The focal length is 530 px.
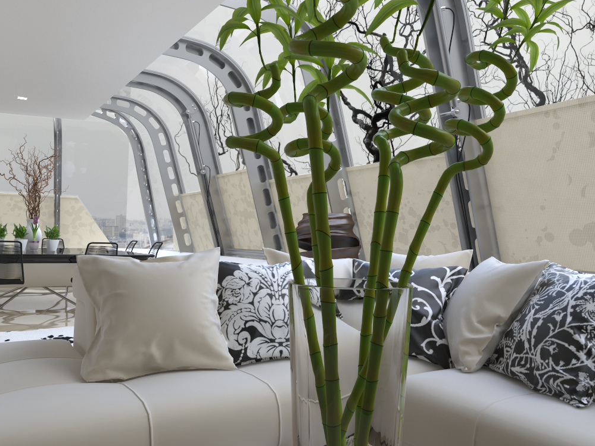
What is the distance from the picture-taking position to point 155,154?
9.89 meters

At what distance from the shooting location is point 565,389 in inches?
69.1

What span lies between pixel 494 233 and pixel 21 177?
8.91m

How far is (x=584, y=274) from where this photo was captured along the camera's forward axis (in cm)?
202

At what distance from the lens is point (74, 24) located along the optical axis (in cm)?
478

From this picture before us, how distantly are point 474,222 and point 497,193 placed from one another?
267 millimetres

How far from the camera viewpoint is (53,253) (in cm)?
626

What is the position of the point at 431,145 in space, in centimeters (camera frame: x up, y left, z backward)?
(12, -20, -80)

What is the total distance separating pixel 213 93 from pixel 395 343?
679cm

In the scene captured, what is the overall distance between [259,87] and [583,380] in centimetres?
521

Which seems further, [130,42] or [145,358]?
[130,42]

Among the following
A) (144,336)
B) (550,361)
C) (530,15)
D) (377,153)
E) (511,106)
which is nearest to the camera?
(550,361)

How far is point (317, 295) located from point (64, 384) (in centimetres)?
143

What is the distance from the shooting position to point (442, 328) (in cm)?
238

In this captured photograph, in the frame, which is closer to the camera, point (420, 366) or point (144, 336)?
point (144, 336)

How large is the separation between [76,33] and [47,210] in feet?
19.6

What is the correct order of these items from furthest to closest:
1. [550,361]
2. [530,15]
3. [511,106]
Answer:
[511,106]
[530,15]
[550,361]

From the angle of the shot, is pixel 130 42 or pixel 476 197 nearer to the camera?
pixel 476 197

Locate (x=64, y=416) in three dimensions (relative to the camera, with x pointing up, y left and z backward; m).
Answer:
(-0.57, 0.68, -1.55)

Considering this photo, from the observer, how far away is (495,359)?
2177mm

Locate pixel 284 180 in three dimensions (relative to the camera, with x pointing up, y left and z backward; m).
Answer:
(0.07, 0.02, -0.89)

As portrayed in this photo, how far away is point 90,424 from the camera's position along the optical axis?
1.55 meters

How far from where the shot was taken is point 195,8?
4386 mm
